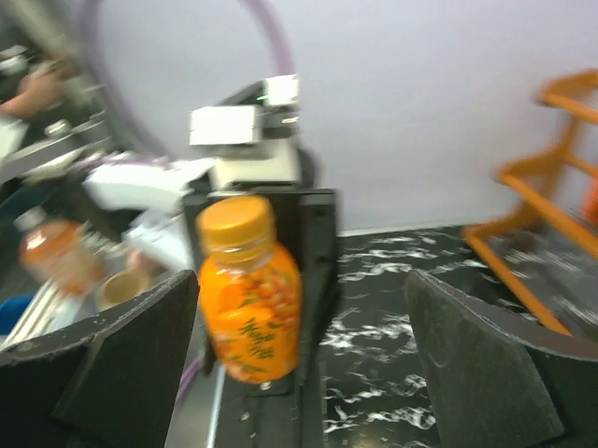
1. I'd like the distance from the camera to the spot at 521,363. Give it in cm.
6.9 cm
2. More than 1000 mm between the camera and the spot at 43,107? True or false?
False
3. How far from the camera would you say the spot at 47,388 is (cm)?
6.3 cm
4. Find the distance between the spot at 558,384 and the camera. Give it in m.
0.059 m
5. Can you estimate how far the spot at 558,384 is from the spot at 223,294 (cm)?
17.5 cm
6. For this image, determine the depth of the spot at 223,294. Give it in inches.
8.3 in
